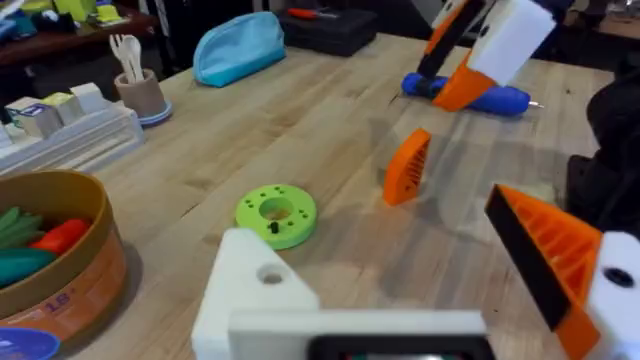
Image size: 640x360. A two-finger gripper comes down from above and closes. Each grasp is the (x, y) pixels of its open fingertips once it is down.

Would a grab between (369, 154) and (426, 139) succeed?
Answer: No

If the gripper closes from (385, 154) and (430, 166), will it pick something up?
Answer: Yes

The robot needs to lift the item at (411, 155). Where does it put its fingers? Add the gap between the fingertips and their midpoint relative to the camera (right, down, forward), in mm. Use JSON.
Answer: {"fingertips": [[379, 152], [440, 164]], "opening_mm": 67, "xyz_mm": [103, -28, 407]}

